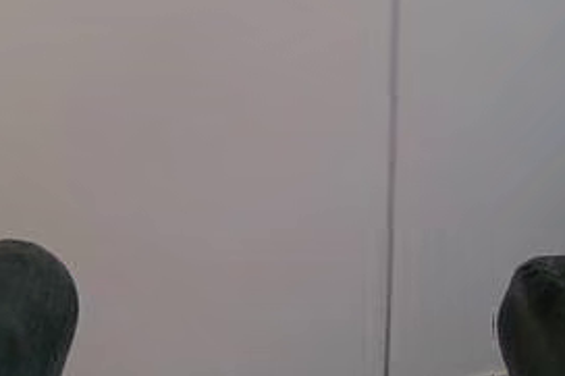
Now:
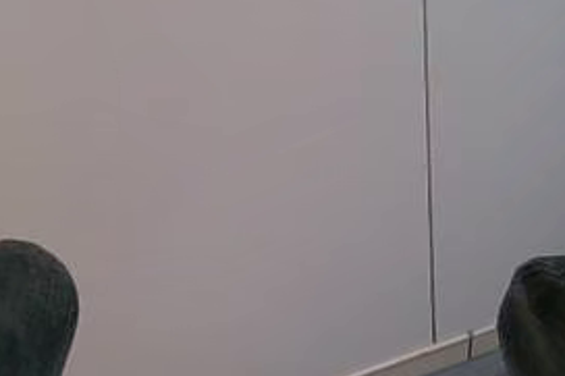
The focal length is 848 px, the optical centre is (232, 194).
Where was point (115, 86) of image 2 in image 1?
[23, 15]
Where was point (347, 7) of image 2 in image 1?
out of view
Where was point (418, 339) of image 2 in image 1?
out of view
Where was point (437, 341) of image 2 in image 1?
out of view
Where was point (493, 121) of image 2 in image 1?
[468, 124]
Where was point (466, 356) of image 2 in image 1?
out of view
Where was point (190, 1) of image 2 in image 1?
out of view
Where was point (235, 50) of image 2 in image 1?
out of view
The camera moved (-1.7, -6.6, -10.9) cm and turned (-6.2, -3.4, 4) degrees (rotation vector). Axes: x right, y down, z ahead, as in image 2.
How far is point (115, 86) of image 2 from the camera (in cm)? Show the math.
In image 1: (23, 15)
Lens distortion: small
With the camera's turn undone = (23, 15) rotated by (6.2, 3.4, -4) degrees = (55, -67)
Shift in y = -67 - 86 = -153 px
Pixels from centre = -67 - 194 = -261 px
Depth = (focal length × move down - pixels from centre × move ahead) / shift = (848 × (-6.6) - (-261) × (-10.9)) / (-153) = (-5596.8 - 2844.9) / (-153) = -8441.7 / (-153) = 55.2 cm
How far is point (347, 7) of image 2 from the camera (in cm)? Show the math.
In image 1: out of view, so can't triangulate
Depth by eye ≈ 56.2 cm
